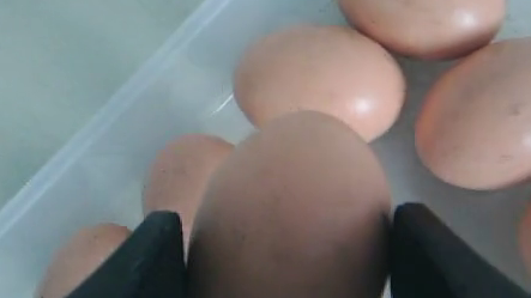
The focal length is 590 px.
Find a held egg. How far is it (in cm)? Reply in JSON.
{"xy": [287, 284], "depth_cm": 10.1}
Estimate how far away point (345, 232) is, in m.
0.105
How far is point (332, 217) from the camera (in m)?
0.105
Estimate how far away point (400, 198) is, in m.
0.211
